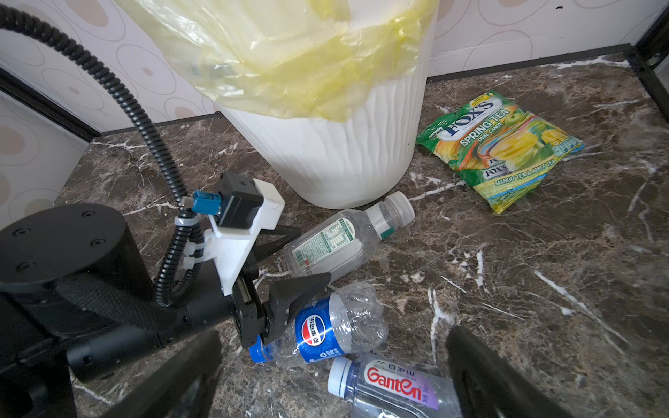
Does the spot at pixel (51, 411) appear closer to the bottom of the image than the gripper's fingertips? yep
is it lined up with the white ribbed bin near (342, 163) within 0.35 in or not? nope
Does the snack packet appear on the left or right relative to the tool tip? right
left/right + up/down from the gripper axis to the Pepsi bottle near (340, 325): 0.3 in to the right and 4.5 in down
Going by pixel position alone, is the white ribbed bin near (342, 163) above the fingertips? yep
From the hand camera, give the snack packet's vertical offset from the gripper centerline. 0.9 in up
